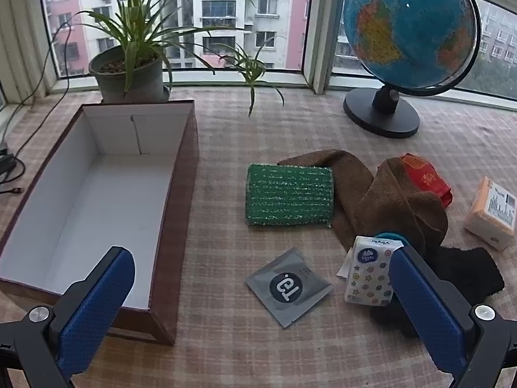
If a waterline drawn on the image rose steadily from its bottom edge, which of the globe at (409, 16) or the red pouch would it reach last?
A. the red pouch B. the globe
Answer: B
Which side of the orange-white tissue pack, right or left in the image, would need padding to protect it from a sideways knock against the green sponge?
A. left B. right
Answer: A
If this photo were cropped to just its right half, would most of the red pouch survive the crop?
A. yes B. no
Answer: A
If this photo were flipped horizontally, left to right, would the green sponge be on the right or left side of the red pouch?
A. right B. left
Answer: A
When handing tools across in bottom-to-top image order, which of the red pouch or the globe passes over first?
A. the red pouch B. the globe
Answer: A
